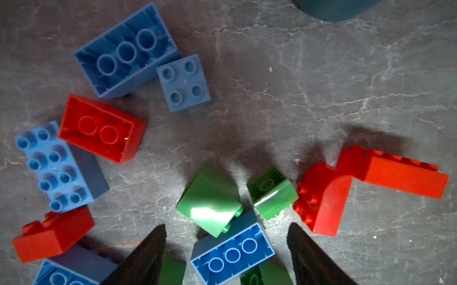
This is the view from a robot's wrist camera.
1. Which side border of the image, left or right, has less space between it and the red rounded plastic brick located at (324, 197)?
Right
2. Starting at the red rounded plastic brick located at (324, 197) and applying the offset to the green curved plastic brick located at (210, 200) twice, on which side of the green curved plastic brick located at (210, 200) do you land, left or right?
Left
